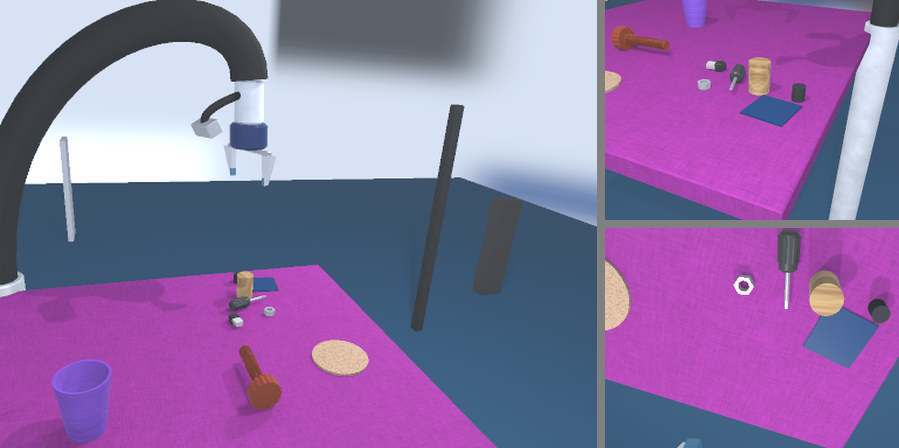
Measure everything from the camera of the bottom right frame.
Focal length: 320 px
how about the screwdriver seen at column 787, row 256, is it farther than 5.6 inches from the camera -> Yes.
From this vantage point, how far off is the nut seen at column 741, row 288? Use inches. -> 14.4
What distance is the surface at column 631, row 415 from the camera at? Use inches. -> 66.9
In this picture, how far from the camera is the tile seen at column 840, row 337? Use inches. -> 14.8
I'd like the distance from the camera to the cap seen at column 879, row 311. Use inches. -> 13.1
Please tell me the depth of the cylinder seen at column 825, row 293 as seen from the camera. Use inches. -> 12.1
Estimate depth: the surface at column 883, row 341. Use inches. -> 14.6
